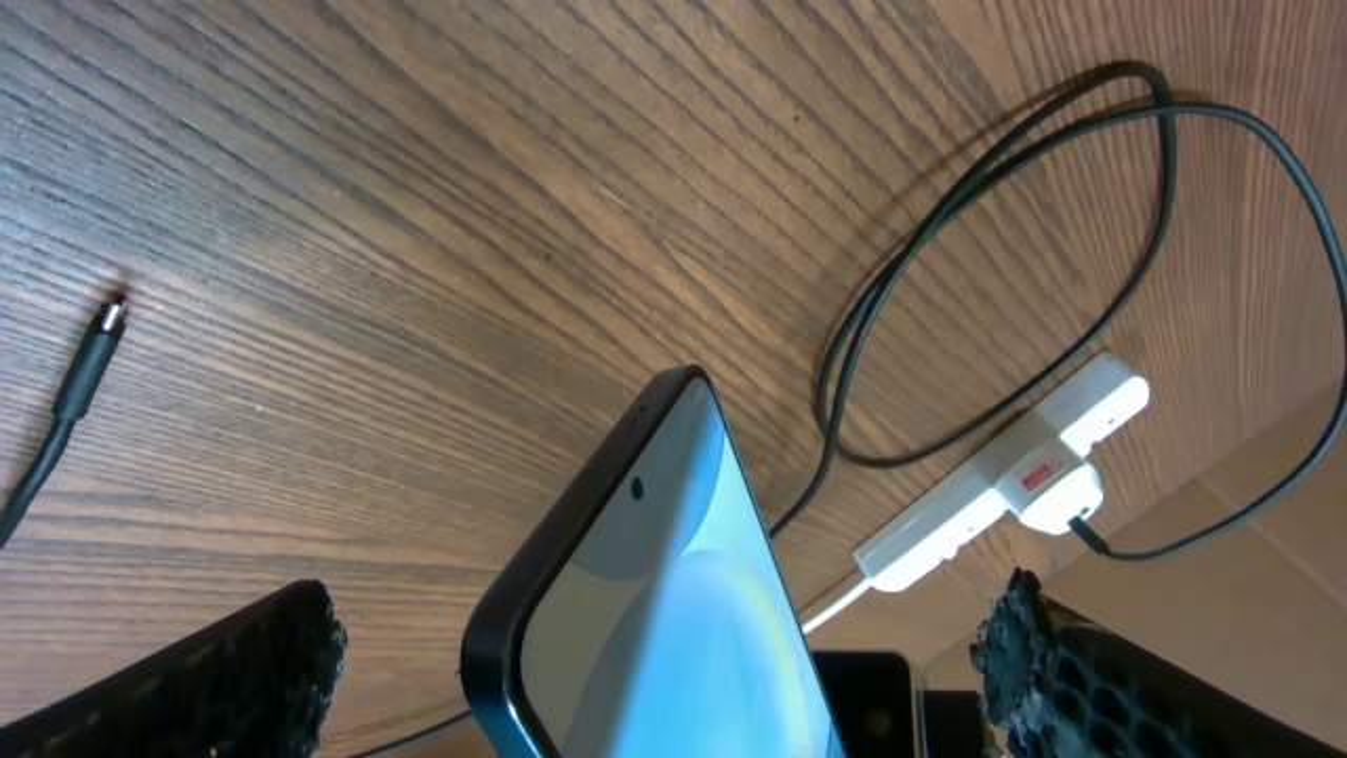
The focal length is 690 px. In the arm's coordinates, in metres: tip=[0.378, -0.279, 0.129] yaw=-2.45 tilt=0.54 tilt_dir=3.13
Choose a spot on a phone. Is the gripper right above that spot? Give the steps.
Phone: at (638, 651)
Going straight down, the gripper lands at: (654, 590)
Error right in the picture ≈ -0.005 m
Error up in the picture ≈ -0.002 m
Picture right, in the arm's axes = (cos(yaw), sin(yaw)) = (cos(-2.45), sin(-2.45)) = (-0.770, -0.638)
Picture up, in the arm's axes = (-sin(yaw), cos(yaw)) = (0.638, -0.770)
Move = error right × picture right + error up × picture up = -0.005 × (-0.770, -0.638) + (-0.002) × (0.638, -0.770) = (0.003, 0.005) m
New position = tip + move = (0.378, -0.279) + (0.003, 0.005) = (0.381, -0.274) m
Distance to move = √(0.003² + 0.005²) = 0.006 m
Lined up (within 0.02 m)? 0.006 < 0.02, so yes
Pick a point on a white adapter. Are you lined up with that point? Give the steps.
White adapter: at (1032, 476)
Going straight down, the gripper lands at: (654, 590)
Error right in the picture ≈ 0.269 m
Error up in the picture ≈ -0.225 m, ignoring height (the point only appears above the landing spot because of the viewpoint)
Picture right, in the arm's axes = (cos(yaw), sin(yaw)) = (cos(-2.45), sin(-2.45)) = (-0.770, -0.638)
Picture up, in the arm's axes = (-sin(yaw), cos(yaw)) = (0.638, -0.770)
Move = error right × picture right + error up × picture up = 0.269 × (-0.770, -0.638) + (-0.225) × (0.638, -0.770) = (-0.351, 0.002) m
New position = tip + move = (0.378, -0.279) + (-0.351, 0.002) = (0.027, -0.277) m
Distance to move = √((-0.351)² + 0.002²) = 0.351 m
Lined up (within 0.02 m)? 0.351 ≥ 0.02, so no
